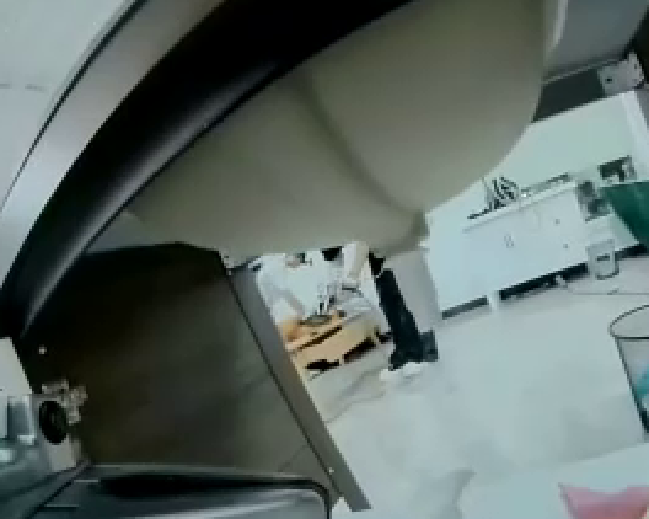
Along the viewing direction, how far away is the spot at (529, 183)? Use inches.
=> 130.4 inches
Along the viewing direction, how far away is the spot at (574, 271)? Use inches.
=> 105.1 inches
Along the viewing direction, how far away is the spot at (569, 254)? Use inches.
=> 101.4 inches
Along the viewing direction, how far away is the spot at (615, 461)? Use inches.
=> 12.4 inches
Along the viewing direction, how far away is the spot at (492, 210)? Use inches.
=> 114.5 inches
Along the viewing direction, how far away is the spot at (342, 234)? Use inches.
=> 14.9 inches
